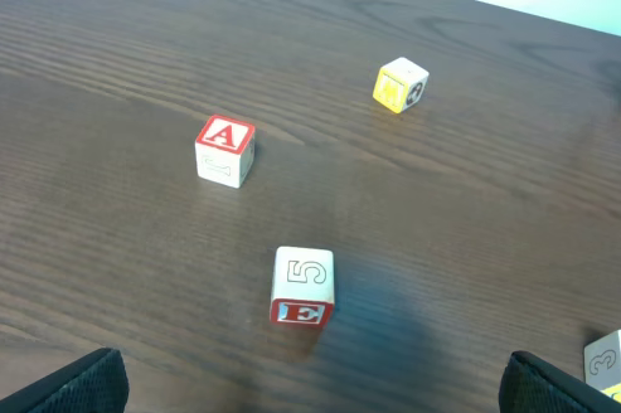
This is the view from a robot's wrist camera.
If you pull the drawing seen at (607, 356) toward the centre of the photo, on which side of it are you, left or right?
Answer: left
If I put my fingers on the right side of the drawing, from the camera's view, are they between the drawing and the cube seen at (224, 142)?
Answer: no
